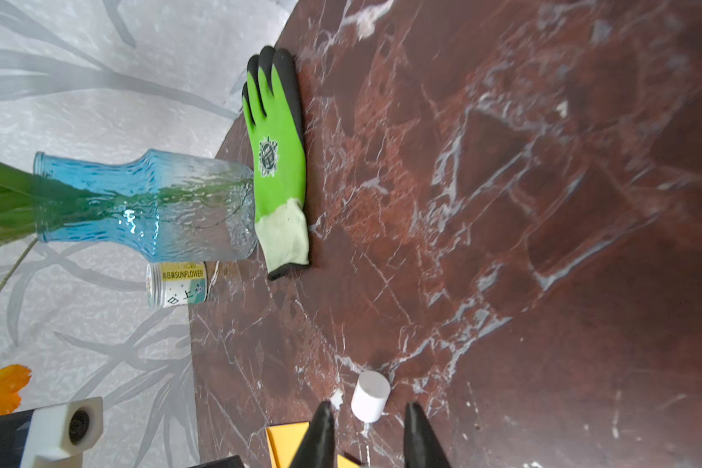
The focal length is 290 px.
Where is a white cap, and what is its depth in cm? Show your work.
Location: (372, 390)
Endpoints: (354, 391), (385, 402)
Size in the image = √((385 - 354)² + (402 - 391)²) = 33 px
Real size ≈ 2.3 cm
Depth = focal length × real size / size in the image = 290 × 2.3 / 33 = 20.2 cm
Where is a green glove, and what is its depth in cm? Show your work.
Location: (270, 90)
Endpoints: (265, 46), (288, 270)
Size in the image = √((288 - 265)² + (270 - 46)²) = 225 px
Real size ≈ 23.0 cm
Depth = focal length × real size / size in the image = 290 × 23.0 / 225 = 29.6 cm
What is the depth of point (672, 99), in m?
0.108
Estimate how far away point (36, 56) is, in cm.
34.1
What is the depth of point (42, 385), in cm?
53.9
